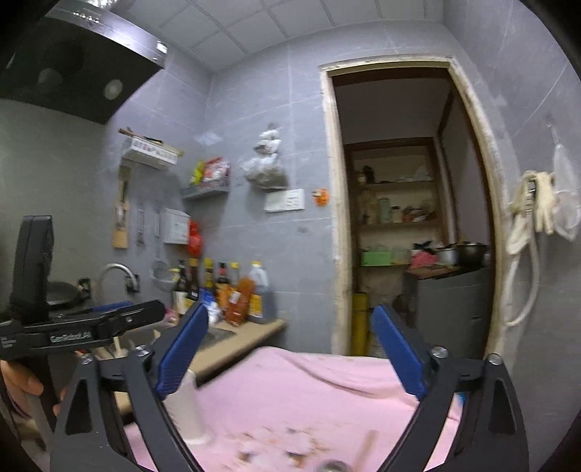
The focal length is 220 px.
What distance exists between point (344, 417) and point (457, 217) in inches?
72.76

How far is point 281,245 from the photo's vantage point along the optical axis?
3.077ft

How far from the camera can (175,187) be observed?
1.023m

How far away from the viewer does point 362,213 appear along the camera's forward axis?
2069 millimetres

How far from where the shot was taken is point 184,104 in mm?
1026

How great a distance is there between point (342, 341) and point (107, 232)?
105.9cm

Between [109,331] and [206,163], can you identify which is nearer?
[109,331]

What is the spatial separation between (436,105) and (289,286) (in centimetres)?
186.3

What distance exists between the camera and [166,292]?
94.0cm

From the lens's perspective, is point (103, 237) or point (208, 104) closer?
point (103, 237)

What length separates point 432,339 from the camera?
3.137 feet

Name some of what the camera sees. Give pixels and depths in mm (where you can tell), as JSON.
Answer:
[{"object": "range hood", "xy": [73, 62]}, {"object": "white holder", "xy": [189, 410], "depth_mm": 208}]

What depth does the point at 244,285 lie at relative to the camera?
88.5 centimetres

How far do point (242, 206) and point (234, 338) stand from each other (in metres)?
0.597

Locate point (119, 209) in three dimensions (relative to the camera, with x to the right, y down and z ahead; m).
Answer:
(-0.699, -0.137, 0.724)

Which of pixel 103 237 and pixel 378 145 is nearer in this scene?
pixel 103 237

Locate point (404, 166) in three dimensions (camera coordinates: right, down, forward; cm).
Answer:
(115.8, -75.5, 191.6)

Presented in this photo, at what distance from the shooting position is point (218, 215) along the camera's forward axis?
3.568 feet
